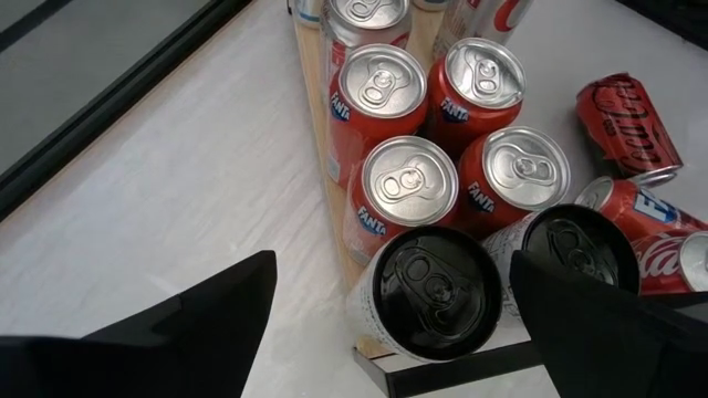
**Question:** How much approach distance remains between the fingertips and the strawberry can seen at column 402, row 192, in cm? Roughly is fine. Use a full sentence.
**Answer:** Only counting the approach direction, the strawberry can seen at column 402, row 192 is forward of the fingertip plane by 9 cm.

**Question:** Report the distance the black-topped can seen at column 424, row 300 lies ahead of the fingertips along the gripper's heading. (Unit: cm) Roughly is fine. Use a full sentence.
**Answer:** Counting only the direction the gripper points, the black-topped can seen at column 424, row 300 is ahead of the jaw tips by 3 cm.

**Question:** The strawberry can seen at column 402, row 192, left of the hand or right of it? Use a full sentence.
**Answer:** The side of the gripper that the strawberry can seen at column 402, row 192 is on is the right.

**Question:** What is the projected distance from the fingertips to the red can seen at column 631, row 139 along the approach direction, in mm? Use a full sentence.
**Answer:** The fingertips would draw even with the red can seen at column 631, row 139 after a forward move of 261 mm.

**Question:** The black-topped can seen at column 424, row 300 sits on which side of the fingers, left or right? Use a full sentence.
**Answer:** Horizontally, the black-topped can seen at column 424, row 300 is offset from the gripper to the right.

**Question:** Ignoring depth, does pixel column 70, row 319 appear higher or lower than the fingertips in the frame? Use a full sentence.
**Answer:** In the frame, pixel column 70, row 319 appears lower than the fingertips.

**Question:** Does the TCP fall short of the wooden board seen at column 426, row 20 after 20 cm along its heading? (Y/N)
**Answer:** Y.

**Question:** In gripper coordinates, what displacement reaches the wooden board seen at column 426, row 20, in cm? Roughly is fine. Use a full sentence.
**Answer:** The gripper should go 7 cm to the right, 11 cm up and 34 cm forward.

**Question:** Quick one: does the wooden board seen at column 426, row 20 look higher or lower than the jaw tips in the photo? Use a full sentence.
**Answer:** In the photo, the wooden board seen at column 426, row 20 appears higher than the jaw tips.

